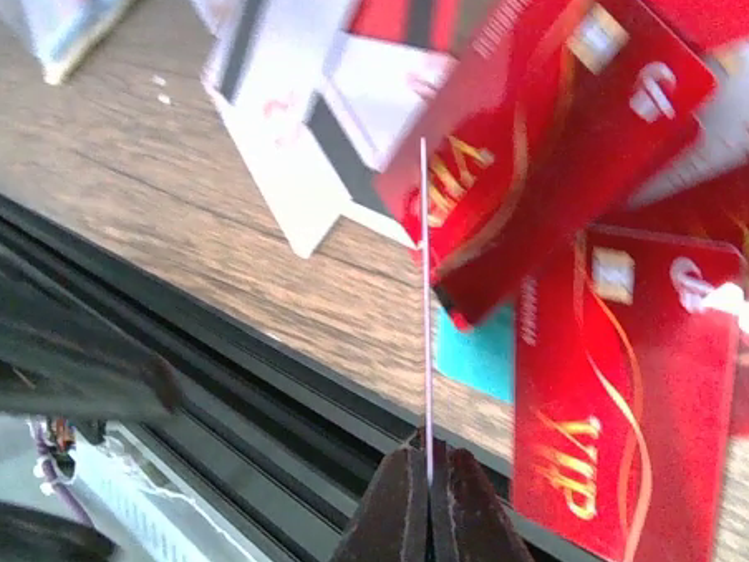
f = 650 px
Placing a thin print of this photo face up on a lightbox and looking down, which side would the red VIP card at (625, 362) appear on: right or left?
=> right
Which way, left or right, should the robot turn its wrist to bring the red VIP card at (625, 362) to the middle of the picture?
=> right
